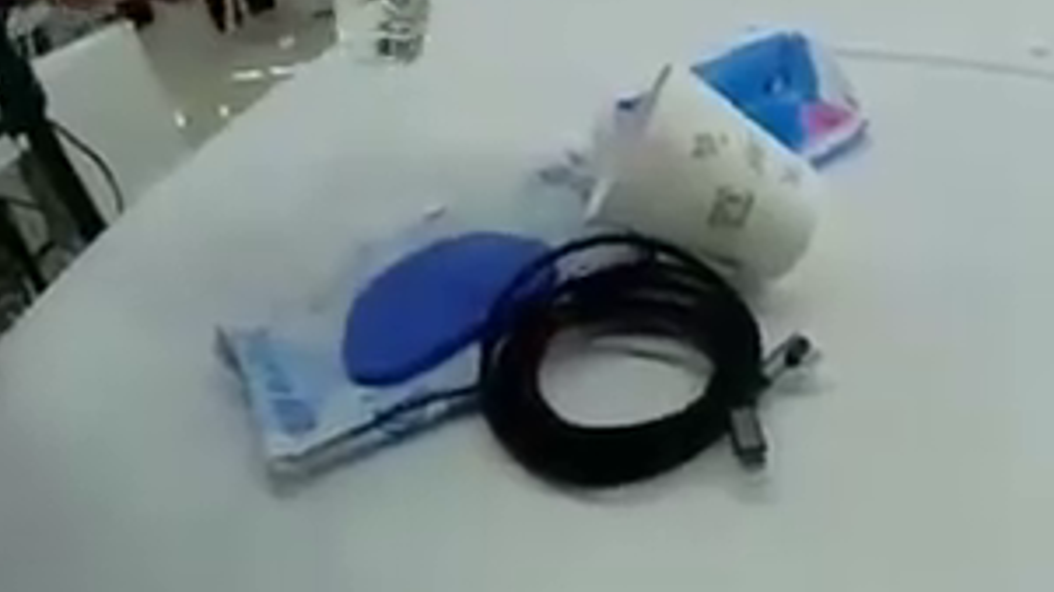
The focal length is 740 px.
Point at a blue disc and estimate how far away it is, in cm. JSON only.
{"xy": [421, 313], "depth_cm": 32.9}
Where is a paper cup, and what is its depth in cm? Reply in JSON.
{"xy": [702, 176], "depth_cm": 27.5}
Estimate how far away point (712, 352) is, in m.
0.286
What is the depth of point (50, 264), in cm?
189.0
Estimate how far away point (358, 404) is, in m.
0.295
